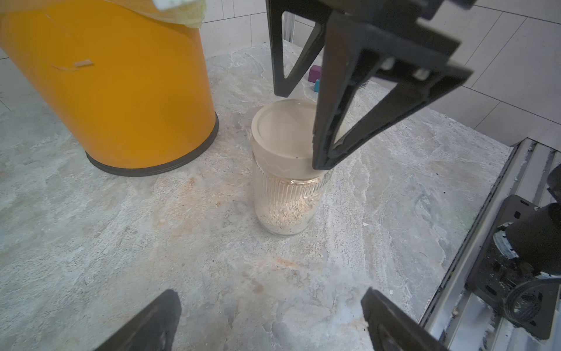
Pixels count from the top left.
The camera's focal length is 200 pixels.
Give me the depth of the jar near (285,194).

18.3 centimeters.

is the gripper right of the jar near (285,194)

No.

